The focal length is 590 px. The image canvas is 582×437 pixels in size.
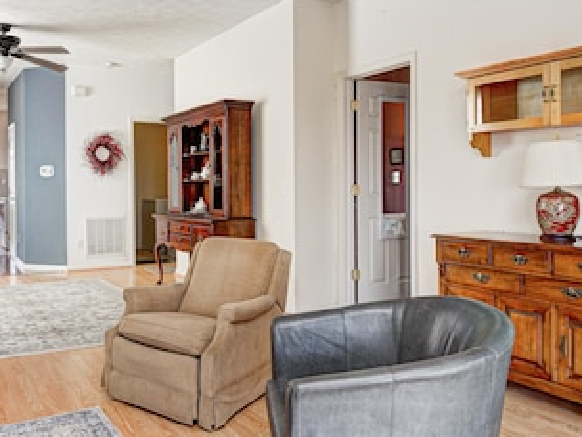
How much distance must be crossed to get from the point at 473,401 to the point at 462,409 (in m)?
0.04

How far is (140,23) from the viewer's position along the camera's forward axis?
5496mm

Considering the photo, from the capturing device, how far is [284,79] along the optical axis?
5136 millimetres

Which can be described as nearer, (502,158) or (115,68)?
(502,158)

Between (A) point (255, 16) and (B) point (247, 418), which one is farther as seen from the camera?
(A) point (255, 16)

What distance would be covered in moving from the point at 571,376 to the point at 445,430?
1797 mm

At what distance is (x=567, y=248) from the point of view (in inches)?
122

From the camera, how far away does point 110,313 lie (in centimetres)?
518

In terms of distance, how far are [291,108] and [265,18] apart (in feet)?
3.19

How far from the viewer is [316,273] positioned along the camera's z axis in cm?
522

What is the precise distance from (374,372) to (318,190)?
3652 millimetres

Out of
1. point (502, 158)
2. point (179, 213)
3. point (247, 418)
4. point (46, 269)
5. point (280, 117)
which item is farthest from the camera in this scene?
point (46, 269)

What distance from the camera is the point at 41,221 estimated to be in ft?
24.5

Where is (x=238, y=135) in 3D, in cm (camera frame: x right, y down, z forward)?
(-51, -79, 549)

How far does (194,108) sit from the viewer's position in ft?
20.8

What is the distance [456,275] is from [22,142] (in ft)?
20.1

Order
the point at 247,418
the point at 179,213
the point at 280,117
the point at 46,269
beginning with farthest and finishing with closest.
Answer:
the point at 46,269 > the point at 179,213 > the point at 280,117 > the point at 247,418

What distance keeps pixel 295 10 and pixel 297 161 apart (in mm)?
1277

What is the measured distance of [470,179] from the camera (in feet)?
13.6

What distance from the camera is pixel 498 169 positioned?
3981mm

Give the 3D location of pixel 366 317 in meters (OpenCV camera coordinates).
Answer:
(0.26, 0.36, 2.26)

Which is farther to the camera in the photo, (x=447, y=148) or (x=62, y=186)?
(x=62, y=186)

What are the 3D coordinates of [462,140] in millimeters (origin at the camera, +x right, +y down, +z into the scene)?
(1120, -534, 4208)
